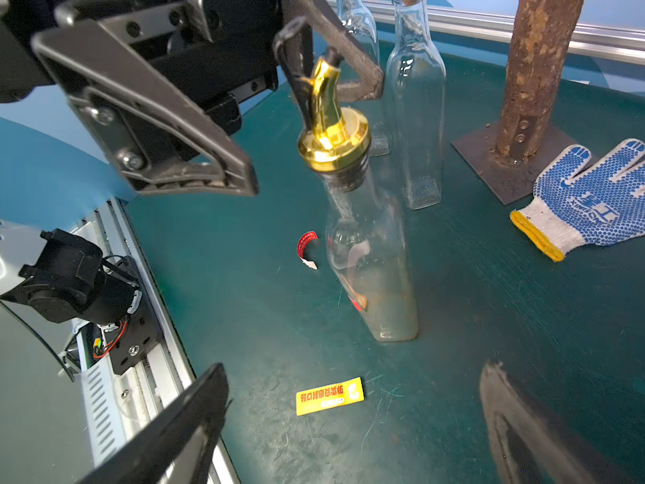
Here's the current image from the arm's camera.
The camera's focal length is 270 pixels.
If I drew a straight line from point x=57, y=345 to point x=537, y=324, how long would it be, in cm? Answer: 69.7
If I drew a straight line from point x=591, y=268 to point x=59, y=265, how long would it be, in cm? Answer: 63.2
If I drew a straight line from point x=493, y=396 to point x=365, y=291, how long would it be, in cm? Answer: 12.5
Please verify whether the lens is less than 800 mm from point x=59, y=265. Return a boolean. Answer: true
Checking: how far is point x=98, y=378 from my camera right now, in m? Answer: 0.435
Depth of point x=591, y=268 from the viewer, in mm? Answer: 284
